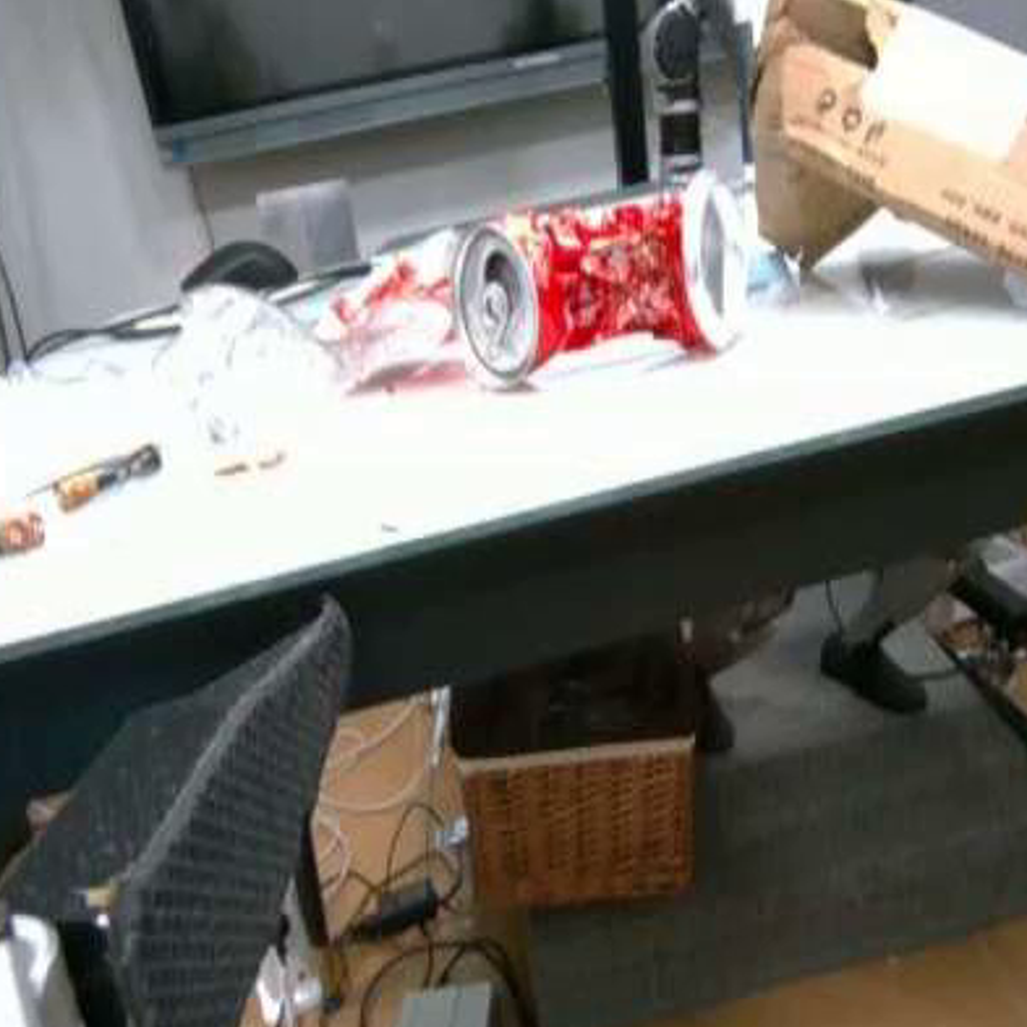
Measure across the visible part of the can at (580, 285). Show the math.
Actual size ≈ 13.1 cm
Edge pixels: (456, 308), (744, 255)
Size in pixels = sqrt((744 - 456)^2 + (308 - 255)^2) = 293 px
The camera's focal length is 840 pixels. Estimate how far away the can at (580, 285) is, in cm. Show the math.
Depth = focal length * actual size / size in pixels = 840 * 13.1 / 293 = 37.6 cm
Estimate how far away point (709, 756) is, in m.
1.373
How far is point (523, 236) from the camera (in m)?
0.358
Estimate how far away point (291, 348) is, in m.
0.333
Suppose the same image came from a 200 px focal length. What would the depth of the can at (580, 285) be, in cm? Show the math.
Depth = focal length * actual size / size in pixels = 200 * 13.1 / 293 = 8.9 cm
